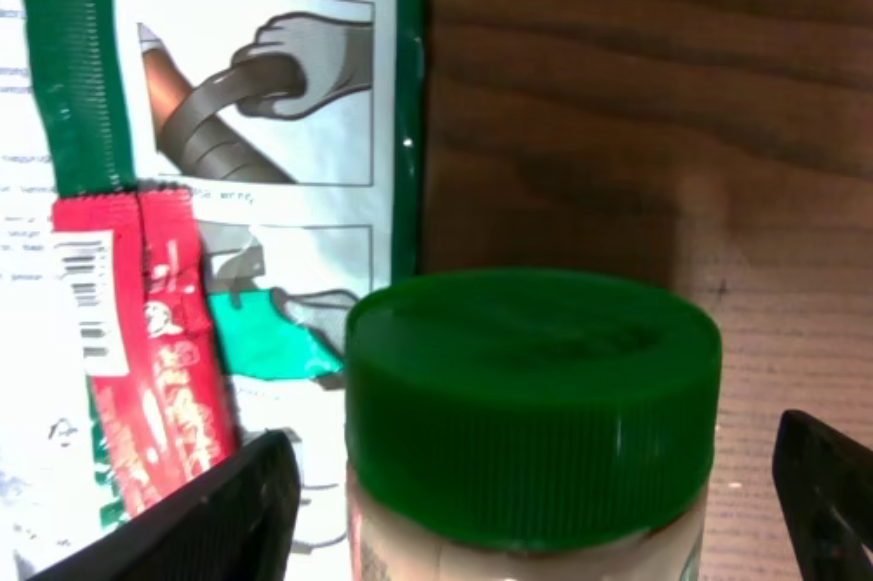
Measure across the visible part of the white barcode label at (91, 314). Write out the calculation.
Physical size ≈ 3.3 cm
Edges: (82, 232), (99, 374)
Size in pixels = √((99 - 82)² + (374 - 232)²) = 143 px
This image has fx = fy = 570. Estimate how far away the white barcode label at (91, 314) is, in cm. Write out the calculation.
Distance = focal length · physical size / size in pixels = 570 · 3.3 / 143 = 13.2 cm
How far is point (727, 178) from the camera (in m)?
0.125
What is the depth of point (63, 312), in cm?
13.1
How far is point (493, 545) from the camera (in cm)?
7.6
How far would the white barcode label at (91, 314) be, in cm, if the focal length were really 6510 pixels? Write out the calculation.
Distance = focal length · physical size / size in pixels = 6510 · 3.3 / 143 = 150.2 cm
